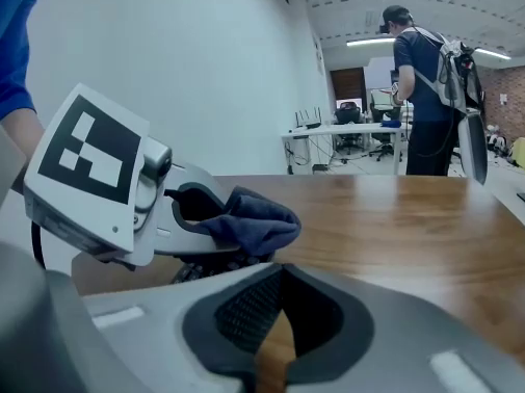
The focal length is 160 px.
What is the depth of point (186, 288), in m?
0.064
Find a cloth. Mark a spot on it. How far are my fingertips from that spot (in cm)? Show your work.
Where the fingertips would meet: pixel (273, 259), depth ≈ 10.7 cm
Cloth: pixel (256, 223), depth ≈ 13.5 cm
Ahead = object depth − fingertip depth = 13.5 − 10.7 = 2.8 cm
Right of the fingertips ≈ -1.6 cm
Down from the fingertips ≈ -2.1 cm
Total distance = √(ahead² + right² + down²) = √(2.8² + (-1.6)² + (-2.1)²) = 3.8 cm
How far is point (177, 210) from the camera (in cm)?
12.3
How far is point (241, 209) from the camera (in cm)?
14.2
